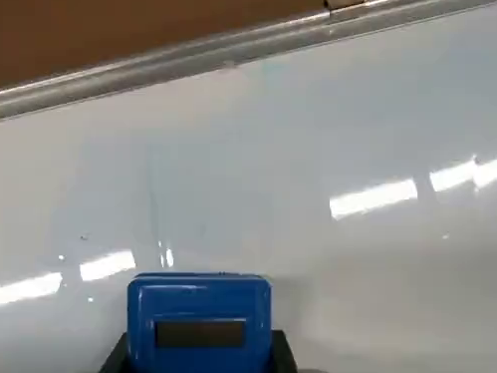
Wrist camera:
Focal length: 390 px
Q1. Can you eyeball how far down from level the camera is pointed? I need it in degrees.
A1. 77 deg

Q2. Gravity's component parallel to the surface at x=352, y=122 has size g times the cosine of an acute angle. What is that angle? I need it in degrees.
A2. 90 deg

